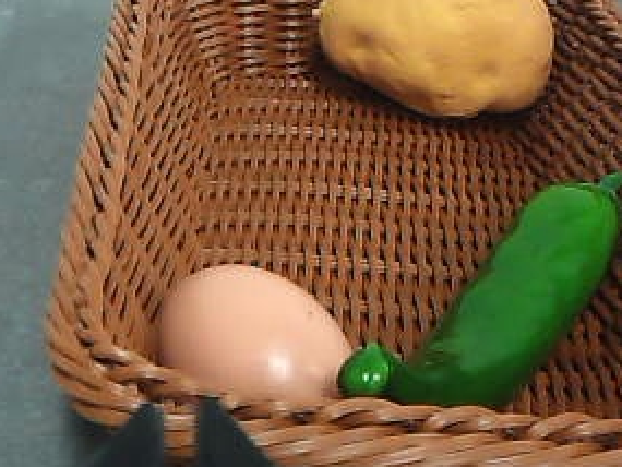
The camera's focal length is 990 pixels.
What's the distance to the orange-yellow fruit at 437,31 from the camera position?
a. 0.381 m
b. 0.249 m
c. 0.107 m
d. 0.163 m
a
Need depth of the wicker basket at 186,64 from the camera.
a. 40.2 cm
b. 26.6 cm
a
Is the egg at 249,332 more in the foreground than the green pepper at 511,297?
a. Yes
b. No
a
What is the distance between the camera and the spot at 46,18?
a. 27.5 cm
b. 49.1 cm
b
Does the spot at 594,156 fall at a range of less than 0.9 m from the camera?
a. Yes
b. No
a
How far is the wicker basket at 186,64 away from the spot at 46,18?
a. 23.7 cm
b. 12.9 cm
b
